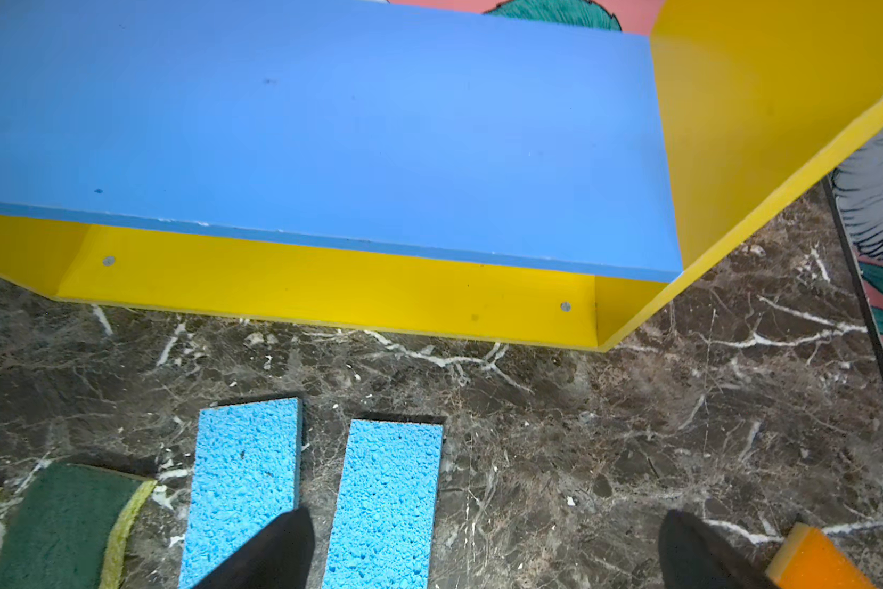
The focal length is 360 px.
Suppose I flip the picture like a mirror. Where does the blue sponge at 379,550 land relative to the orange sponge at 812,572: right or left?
right
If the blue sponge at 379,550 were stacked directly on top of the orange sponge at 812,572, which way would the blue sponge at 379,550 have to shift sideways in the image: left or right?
right
